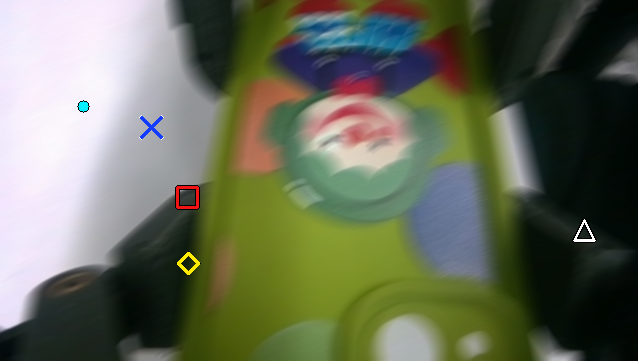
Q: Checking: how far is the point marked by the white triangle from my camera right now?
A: 6.3 cm
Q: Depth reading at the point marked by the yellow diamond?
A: 6.9 cm
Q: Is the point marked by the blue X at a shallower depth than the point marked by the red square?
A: No
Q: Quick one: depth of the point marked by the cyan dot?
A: 18.2 cm
